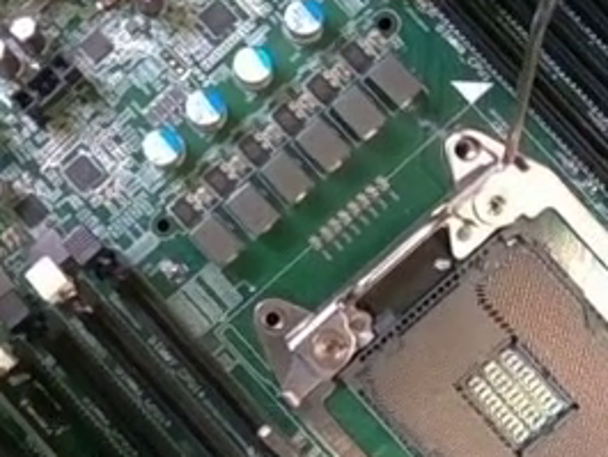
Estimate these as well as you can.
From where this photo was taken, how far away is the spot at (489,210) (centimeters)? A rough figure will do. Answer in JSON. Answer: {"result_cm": 21}
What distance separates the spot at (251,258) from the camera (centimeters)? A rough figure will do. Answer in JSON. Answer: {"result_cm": 21}
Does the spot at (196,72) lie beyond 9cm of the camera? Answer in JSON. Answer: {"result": true}
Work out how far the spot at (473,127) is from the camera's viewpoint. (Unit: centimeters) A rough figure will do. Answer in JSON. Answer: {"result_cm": 21}
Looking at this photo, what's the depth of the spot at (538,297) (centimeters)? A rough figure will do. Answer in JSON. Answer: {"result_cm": 21}
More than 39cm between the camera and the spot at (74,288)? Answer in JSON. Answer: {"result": false}
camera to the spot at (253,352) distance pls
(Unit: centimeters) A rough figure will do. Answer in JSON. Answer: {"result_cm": 21}
